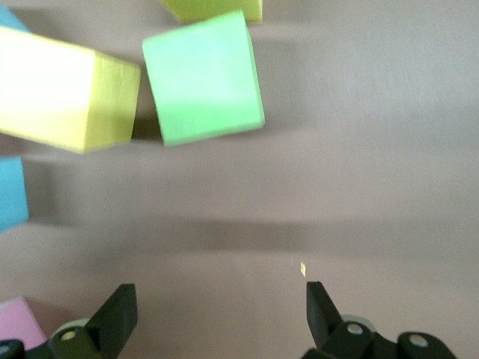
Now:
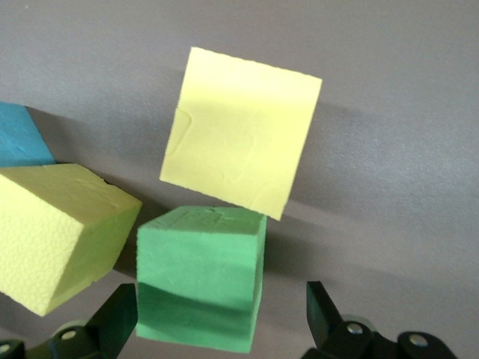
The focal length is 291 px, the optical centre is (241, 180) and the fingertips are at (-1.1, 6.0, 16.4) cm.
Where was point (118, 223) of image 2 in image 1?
[124, 77]
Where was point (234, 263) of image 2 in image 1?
[228, 42]
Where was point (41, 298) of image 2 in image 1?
[76, 135]
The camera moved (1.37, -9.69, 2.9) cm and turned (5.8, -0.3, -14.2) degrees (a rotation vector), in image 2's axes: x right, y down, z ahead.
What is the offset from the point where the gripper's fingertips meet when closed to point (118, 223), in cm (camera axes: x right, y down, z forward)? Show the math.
Same point in image 1: (124, 77)
Lens distortion: small
With the camera's turn undone = (124, 77) rotated by (-5.8, 0.3, 14.2) degrees = (154, 85)
Parallax in y = 85 − 223 = -138 px
Pixels from centre = 85 − 180 = -95 px
Depth = (focal length × move down − pixels from centre × move ahead) / parallax = (291 × (-9.69) − (-95) × 2.9) / (-138) = (-2819.79 − (-275.5)) / (-138) = -2544.29 / (-138) = 18.4 cm
Right of the camera = (x − centre x) × depth / focal length = (118 − 241) × 18.4 / 291 = -7.8 cm
Down from the camera = (y − centre y) × depth / focal length = (223 − 180) × 18.4 / 291 = 2.7 cm
From the fingertips = (right, down, depth) − fingertips = (-7.8, 2.7, 18.4) − (-1.1, 6.0, 16.4) = (-6.7, -3.3, 2.0) cm
Would closing now pinch that exact spot? no
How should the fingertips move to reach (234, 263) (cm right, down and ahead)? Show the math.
Same point in image 1: (228, 42)
Lens distortion: small
With the camera's turn undone = (228, 42) rotated by (-5.8, 0.3, 14.2) degrees = (259, 77)
Parallax in y = 77 − 263 = -186 px
Pixels from centre = 77 − 180 = -103 px
Depth = (focal length × move down − pixels from centre × move ahead) / parallax = (291 × (-9.69) − (-103) × 2.9) / (-186) = (-2819.79 − (-298.7)) / (-186) = -2521.09 / (-186) = 13.6 cm
Right of the camera = (x − centre x) × depth / focal length = (234 − 241) × 13.6 / 291 = -0.3 cm
Down from the camera = (y − centre y) × depth / focal length = (263 − 180) × 13.6 / 291 = 3.9 cm
From the fingertips = (right, down, depth) − fingertips = (-0.3, 3.9, 13.6) − (-1.1, 6.0, 16.4) = (0.8, -2.1, -2.8) cm
Would closing now pinch that exact spot? no
